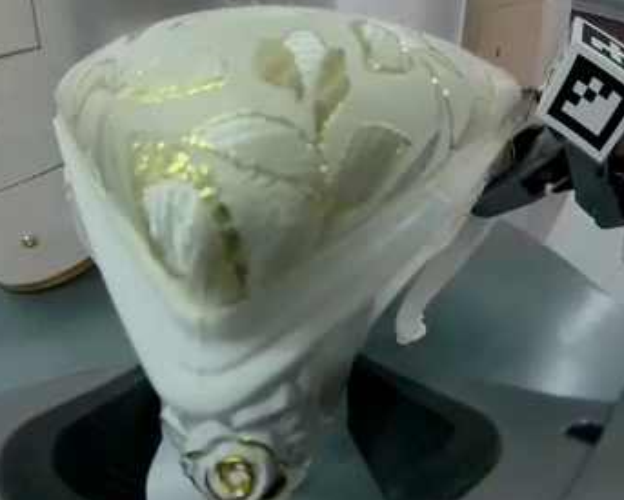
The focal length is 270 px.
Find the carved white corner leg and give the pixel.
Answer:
(242,466)

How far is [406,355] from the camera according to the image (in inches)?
18.55

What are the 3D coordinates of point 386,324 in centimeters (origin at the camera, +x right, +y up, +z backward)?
(14.0, -13.8, -50.9)

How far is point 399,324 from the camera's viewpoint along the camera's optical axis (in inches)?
17.91

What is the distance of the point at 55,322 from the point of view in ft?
1.297

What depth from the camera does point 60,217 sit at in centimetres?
41.2

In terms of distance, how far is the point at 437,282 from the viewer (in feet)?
1.308

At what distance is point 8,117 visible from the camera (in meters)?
0.246

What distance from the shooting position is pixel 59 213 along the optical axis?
406 millimetres

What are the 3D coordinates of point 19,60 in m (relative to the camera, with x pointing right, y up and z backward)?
(-0.451, 0.304, -0.220)

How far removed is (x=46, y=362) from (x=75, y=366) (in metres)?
0.068

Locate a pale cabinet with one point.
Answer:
(524,2)

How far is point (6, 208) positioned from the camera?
30.9 centimetres
